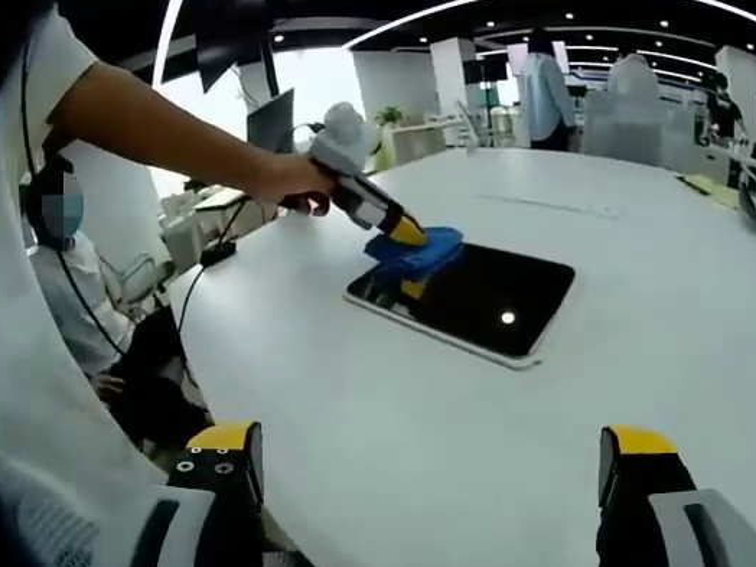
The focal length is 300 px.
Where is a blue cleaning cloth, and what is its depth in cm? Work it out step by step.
Pixel: (401, 260)
Edge pixels: (376, 260), (462, 249)
Size in pixels = √((462 - 376)² + (260 - 249)²) = 87 px
Physical size ≈ 10.6 cm
Depth = focal length · physical size / size in pixels = 300 · 10.6 / 87 = 36.6 cm
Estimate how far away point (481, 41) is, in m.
4.599
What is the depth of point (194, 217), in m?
1.538
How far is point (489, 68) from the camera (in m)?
3.015
